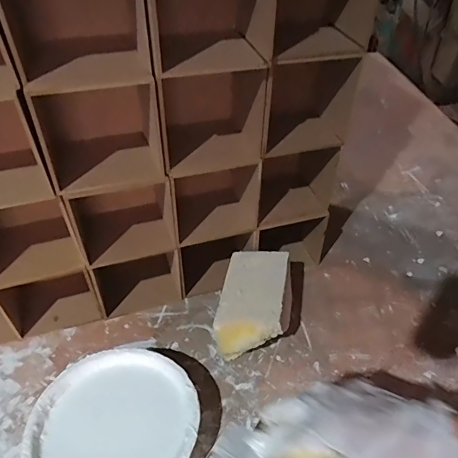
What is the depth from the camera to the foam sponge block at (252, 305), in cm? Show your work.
Edges: (235, 251), (235, 359)
Actual size parallel to the image plane ≈ 13.7 cm
Apparent size = 359 - 251 = 108 px
Focal length ≈ 430 px
Distance from the camera = focal length · actual size / apparent size = 430 · 13.7 / 108 = 54.5 cm
